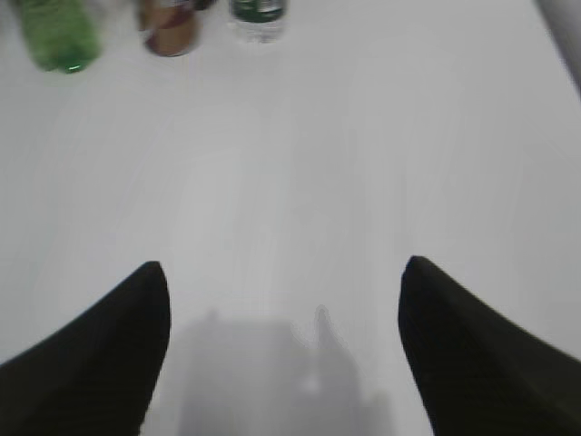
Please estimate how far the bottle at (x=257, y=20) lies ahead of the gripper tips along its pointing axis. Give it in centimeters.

31.4 cm

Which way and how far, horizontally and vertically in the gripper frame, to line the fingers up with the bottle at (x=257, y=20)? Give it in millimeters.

20 mm left, 56 mm up

